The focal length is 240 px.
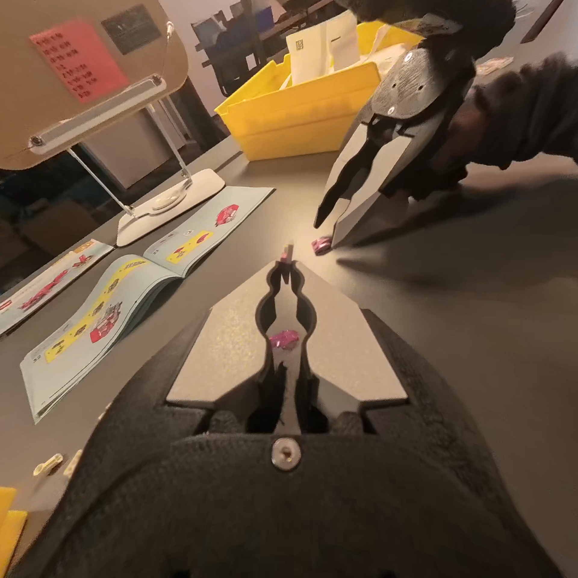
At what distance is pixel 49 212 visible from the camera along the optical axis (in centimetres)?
216.1

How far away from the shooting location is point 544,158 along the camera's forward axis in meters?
0.232

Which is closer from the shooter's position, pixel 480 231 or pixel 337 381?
pixel 337 381

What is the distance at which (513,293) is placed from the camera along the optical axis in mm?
164

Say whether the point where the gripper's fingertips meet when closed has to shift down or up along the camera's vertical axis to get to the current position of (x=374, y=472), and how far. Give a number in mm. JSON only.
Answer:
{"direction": "down", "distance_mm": 51}

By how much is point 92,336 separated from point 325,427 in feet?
0.951

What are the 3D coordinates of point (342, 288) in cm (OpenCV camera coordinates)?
(4.7, 0.0, 21.4)

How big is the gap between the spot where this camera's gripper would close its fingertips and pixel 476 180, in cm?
23.0

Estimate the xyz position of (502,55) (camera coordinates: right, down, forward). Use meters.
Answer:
(0.344, -0.375, 0.390)

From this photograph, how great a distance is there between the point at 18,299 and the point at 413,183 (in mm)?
619

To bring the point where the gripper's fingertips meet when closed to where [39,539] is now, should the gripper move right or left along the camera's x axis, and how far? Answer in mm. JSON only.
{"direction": "left", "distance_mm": 44}

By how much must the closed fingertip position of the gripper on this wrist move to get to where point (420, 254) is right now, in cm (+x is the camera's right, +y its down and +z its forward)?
(11.3, -1.5, 5.8)

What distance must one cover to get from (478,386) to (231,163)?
56.4cm

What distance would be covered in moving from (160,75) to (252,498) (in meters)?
0.546

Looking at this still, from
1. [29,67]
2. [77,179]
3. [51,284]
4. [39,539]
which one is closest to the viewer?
[39,539]

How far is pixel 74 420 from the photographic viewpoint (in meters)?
0.216

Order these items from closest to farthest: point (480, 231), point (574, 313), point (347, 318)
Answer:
point (347, 318) → point (574, 313) → point (480, 231)

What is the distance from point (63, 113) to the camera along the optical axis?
1.142 ft

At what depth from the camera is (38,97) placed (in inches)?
13.10

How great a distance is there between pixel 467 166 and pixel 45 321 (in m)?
0.580

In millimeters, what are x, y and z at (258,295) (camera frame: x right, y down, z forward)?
(-13, 3, 105)

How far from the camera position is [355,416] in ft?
0.197

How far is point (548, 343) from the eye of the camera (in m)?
0.140

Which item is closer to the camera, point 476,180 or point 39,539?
point 39,539

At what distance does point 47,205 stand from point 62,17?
139.31 inches

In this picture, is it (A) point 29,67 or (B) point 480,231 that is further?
(A) point 29,67

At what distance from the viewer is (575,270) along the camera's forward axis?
16.0 centimetres
